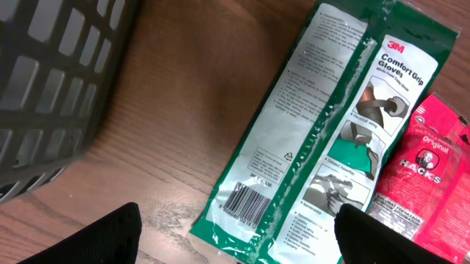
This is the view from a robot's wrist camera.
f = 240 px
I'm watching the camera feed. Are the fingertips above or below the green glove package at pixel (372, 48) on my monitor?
In the image, the fingertips are below the green glove package at pixel (372, 48).
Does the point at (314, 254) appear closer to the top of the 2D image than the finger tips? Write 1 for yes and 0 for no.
0.
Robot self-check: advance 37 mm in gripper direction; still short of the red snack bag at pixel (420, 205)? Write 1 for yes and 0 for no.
1
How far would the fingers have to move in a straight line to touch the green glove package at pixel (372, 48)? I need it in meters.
About 0.218 m.
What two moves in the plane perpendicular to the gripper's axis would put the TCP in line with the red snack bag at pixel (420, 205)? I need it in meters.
You'd move 0.164 m right and 0.078 m down.
